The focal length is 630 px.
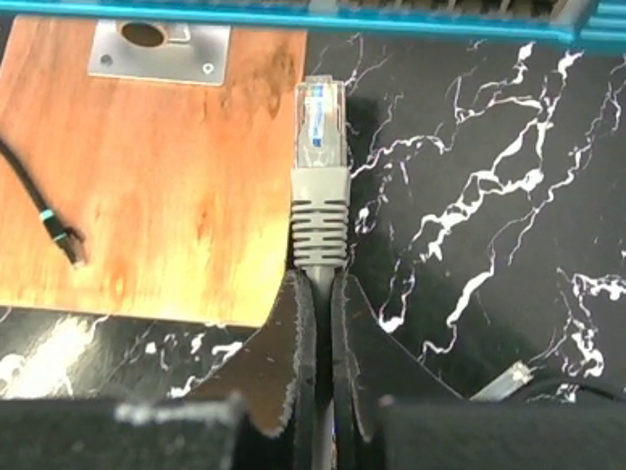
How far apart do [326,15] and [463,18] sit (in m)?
0.037

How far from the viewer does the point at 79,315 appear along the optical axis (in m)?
0.428

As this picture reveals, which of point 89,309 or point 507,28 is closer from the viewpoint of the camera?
point 507,28

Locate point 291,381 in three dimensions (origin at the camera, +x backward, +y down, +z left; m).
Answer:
(-0.091, 0.021, 0.003)

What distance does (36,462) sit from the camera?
33mm

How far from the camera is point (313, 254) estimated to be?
14.1 centimetres

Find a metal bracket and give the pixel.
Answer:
(157, 54)

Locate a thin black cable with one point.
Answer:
(52, 226)

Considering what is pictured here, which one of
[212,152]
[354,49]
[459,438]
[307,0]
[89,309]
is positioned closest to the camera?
[459,438]

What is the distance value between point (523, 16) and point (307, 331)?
0.353 ft

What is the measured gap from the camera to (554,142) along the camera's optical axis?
479 millimetres

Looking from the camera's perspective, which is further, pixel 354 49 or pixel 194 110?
pixel 354 49

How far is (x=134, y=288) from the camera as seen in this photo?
1.386ft

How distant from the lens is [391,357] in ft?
0.312

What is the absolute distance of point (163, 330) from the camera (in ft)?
1.405

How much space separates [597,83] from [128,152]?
368mm

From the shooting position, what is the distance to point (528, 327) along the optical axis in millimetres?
439

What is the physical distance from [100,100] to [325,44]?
0.175 metres

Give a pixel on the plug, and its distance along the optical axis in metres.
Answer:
(320,160), 0.142 metres

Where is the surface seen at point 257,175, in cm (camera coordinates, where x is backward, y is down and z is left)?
(-44.8, -4.2, 3.9)
